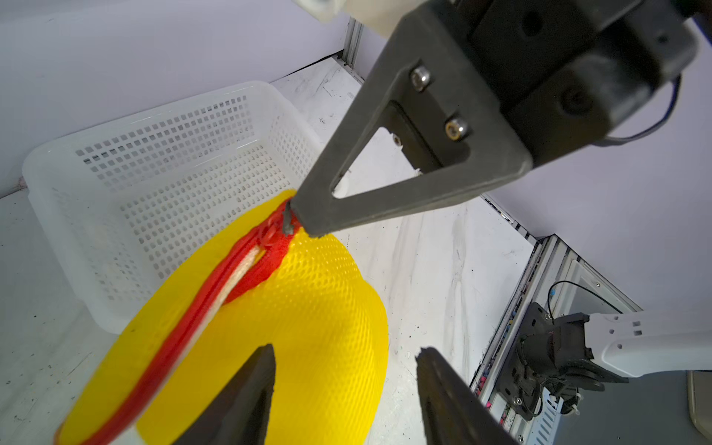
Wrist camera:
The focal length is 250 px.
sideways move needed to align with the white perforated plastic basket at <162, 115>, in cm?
Just about 28.5 centimeters left.
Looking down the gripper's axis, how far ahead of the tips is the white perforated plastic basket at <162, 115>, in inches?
Approx. 13.5 inches.
